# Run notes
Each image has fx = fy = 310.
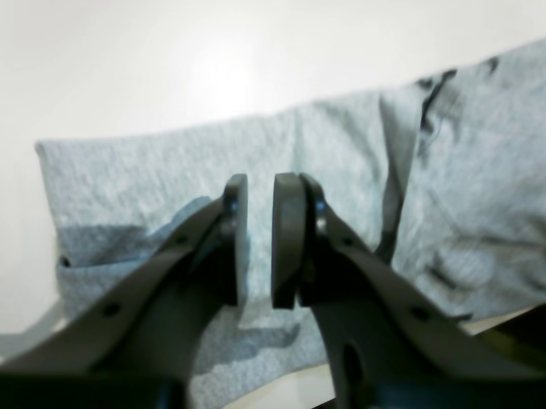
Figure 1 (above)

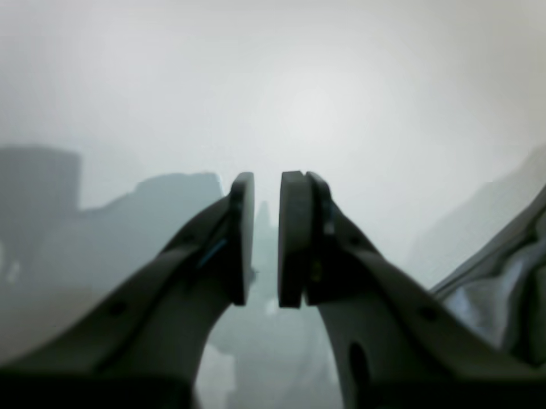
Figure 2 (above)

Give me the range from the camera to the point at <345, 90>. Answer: 0.172 metres
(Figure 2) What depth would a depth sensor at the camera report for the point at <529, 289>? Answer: 0.183 metres
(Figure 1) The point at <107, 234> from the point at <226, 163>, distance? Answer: 0.082 metres
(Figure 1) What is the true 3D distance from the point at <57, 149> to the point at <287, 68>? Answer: 0.147 metres
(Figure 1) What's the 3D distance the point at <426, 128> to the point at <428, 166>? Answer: 0.026 metres
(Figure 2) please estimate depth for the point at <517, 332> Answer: 0.184 metres
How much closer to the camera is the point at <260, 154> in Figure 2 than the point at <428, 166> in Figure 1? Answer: 0.035 metres
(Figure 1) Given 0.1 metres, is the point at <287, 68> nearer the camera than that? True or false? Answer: False
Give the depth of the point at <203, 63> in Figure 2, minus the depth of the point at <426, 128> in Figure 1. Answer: -0.044 metres
